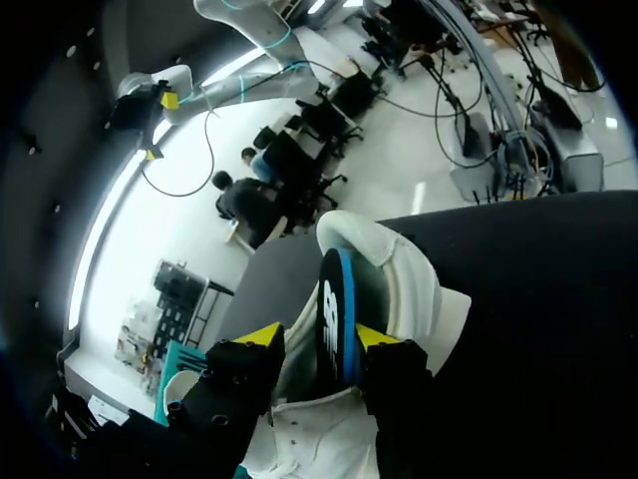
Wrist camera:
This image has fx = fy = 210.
Which is at less depth: the surface at x=308, y=235 or the surface at x=144, y=271?
The surface at x=308, y=235
Give me the range from the camera to the surface at x=194, y=331.
2.46 m
What depth would a depth sensor at the camera report for the surface at x=488, y=210?
0.15 m
